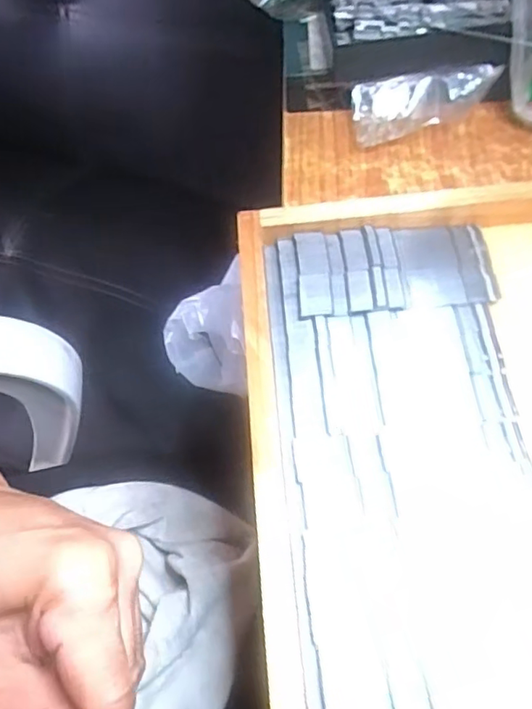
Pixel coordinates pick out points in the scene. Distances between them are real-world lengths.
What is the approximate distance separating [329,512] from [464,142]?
0.252 metres

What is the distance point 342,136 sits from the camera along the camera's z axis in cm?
36.2

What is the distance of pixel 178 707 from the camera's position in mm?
302

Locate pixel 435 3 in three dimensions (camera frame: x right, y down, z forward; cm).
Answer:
(10.3, -21.4, 34.3)

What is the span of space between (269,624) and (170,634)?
0.133 meters

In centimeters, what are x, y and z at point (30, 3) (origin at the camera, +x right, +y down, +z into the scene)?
(-33.8, -50.4, 80.6)

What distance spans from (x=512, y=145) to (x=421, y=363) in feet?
0.579

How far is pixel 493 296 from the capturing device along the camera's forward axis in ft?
0.949

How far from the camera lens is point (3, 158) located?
3.117 feet

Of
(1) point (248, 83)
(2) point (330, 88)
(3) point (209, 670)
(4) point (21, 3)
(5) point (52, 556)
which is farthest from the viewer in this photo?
(4) point (21, 3)

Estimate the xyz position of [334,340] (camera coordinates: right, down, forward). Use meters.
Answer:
(0.034, -0.007, 0.279)

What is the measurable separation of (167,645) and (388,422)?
183 mm

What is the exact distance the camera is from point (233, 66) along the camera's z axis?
68.0cm

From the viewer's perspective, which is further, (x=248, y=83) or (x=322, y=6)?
(x=248, y=83)

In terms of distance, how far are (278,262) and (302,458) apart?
110 mm

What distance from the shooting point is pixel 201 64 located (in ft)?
2.307

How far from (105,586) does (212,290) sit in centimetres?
44.7

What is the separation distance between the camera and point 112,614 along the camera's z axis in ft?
0.668

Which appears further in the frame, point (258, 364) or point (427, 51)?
point (427, 51)

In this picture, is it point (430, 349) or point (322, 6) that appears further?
point (322, 6)

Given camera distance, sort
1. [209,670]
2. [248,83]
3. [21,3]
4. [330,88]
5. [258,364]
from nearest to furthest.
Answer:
[258,364]
[209,670]
[330,88]
[248,83]
[21,3]

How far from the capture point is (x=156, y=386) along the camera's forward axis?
0.686 meters

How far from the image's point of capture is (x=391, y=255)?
300 millimetres
